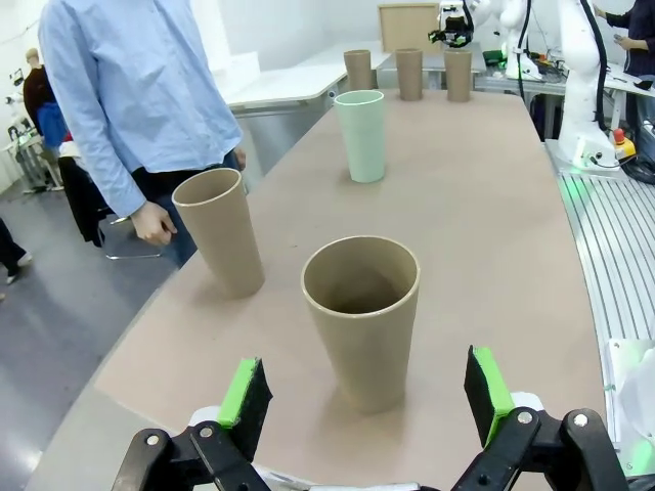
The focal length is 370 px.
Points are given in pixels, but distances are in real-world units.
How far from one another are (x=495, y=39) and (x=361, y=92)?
2.576 metres

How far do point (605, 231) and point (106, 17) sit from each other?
3.859 feet

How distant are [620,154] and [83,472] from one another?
221.8cm

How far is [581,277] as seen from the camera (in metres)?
0.423

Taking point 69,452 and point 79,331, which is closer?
point 69,452

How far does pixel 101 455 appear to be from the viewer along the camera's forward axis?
1.111 meters

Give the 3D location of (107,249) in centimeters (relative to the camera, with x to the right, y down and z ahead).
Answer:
(-156.6, -2.8, 232.4)

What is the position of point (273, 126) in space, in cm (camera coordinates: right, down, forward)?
(-37.1, -85.9, 240.4)

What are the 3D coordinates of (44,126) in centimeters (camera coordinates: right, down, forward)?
(-269.7, -120.4, 264.4)

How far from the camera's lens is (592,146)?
85.5cm

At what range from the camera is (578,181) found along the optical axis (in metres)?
0.860

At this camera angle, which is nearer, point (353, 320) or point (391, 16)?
point (353, 320)

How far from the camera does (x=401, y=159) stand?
2.470 feet

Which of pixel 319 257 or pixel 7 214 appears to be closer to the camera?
pixel 319 257

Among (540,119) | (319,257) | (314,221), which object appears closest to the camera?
(319,257)

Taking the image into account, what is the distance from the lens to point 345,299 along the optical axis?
32.6 centimetres

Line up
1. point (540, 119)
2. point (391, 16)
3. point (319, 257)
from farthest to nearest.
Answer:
point (540, 119), point (391, 16), point (319, 257)

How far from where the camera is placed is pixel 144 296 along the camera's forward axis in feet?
6.271

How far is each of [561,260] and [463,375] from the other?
0.806 ft

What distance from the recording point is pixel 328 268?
29.9 cm

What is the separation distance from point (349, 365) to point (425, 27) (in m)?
2.458

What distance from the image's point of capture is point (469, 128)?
0.853 meters

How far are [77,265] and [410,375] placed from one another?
8.820ft
